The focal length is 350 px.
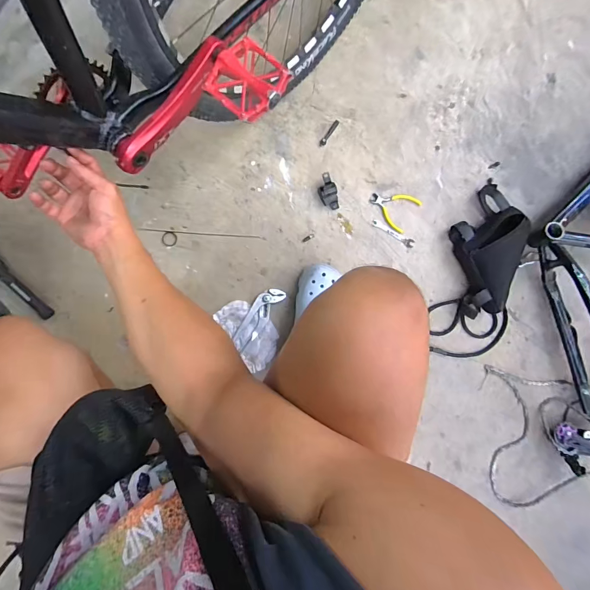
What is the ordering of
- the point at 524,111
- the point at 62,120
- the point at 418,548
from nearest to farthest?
the point at 418,548 < the point at 62,120 < the point at 524,111

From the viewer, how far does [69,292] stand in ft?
2.575

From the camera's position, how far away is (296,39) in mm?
746

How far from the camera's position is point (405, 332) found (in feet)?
0.921

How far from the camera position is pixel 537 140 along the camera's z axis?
2.891 feet

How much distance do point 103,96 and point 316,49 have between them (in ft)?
1.725

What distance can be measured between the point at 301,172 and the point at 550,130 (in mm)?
642

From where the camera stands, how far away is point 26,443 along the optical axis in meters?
0.468

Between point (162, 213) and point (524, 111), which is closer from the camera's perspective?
point (162, 213)

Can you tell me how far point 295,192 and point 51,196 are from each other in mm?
499

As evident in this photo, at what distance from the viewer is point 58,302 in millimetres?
785

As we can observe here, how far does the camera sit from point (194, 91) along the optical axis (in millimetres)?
461

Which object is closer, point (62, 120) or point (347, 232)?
point (62, 120)

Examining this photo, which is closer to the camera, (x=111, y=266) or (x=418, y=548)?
(x=418, y=548)

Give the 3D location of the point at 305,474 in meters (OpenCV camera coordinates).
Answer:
(0.008, 0.132, 0.255)

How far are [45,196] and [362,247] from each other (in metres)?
0.617

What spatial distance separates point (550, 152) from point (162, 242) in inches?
39.14

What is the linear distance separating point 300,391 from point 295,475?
0.070m

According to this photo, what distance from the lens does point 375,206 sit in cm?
84.0

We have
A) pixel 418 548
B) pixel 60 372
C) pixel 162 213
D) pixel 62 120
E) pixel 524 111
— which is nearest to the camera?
pixel 418 548

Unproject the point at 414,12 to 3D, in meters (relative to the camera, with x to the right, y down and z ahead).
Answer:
(0.296, -0.704, 0.861)

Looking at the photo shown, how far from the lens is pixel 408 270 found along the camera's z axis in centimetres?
84.5

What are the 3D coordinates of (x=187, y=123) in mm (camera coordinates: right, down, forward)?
(-256, -406, 821)
